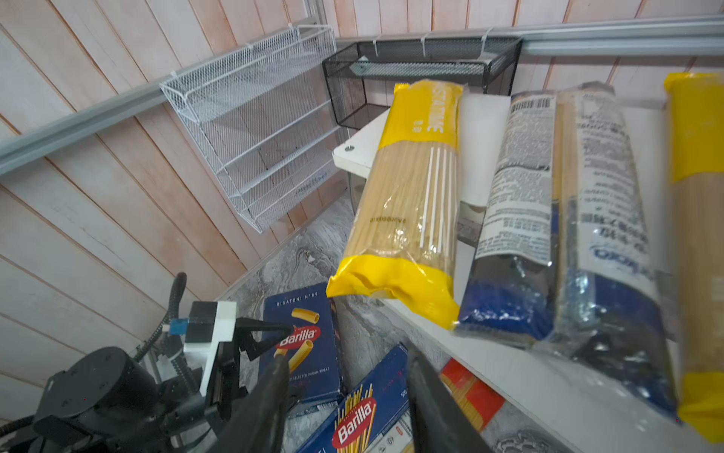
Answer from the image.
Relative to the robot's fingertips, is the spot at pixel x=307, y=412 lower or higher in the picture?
The spot at pixel x=307, y=412 is lower in the picture.
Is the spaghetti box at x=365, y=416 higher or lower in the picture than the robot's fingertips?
In the picture, the spaghetti box at x=365, y=416 appears lower than the robot's fingertips.
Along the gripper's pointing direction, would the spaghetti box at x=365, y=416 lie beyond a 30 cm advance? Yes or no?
No.
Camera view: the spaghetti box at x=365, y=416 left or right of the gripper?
Easy: right.
